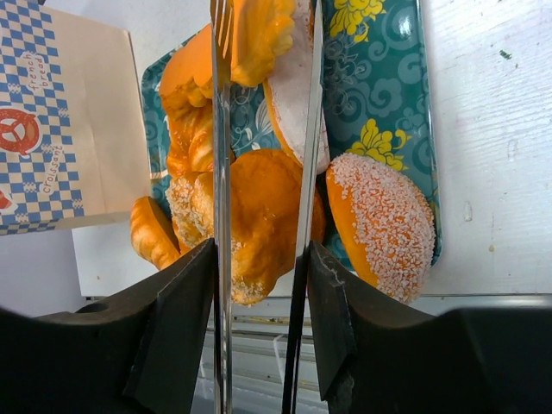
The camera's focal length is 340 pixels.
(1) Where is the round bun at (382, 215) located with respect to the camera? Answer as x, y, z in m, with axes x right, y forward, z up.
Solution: [0.066, 0.209, -0.002]
